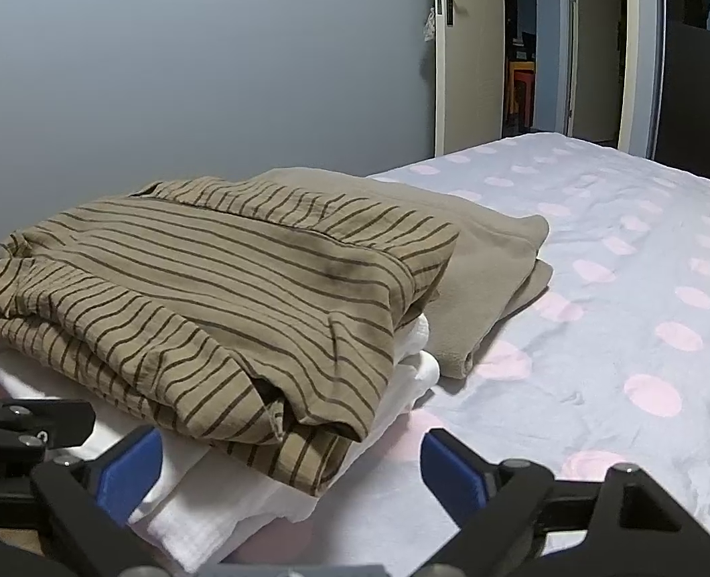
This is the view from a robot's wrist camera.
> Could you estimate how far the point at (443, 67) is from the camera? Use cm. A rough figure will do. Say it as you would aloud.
two hundred one centimetres
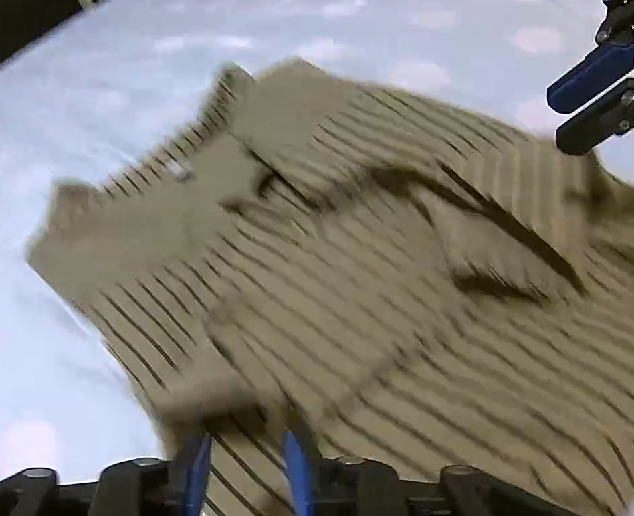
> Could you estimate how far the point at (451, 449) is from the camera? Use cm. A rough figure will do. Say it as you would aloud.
twenty-one centimetres
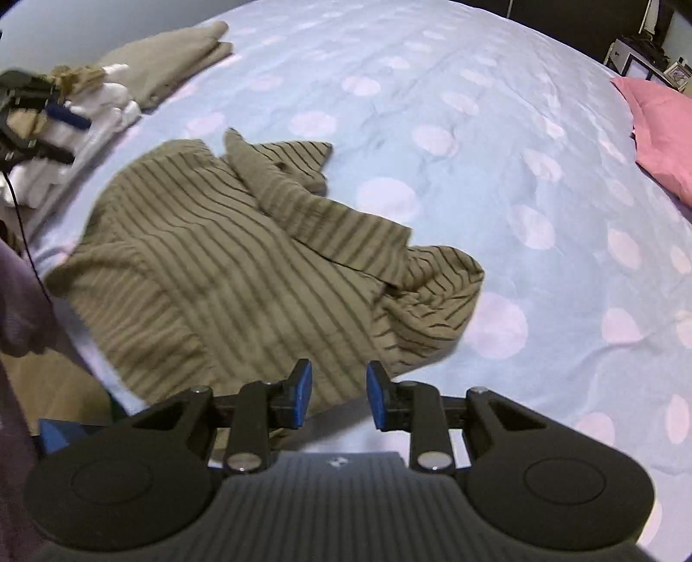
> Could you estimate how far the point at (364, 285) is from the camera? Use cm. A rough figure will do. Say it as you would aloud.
twenty-three centimetres
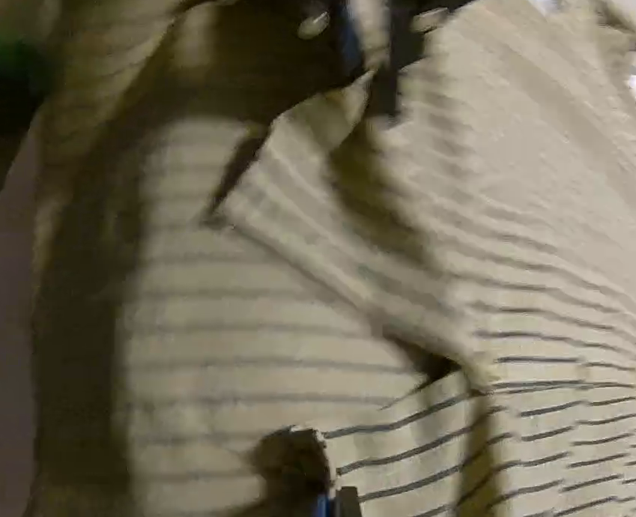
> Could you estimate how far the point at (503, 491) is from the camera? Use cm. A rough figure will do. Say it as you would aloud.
twenty centimetres
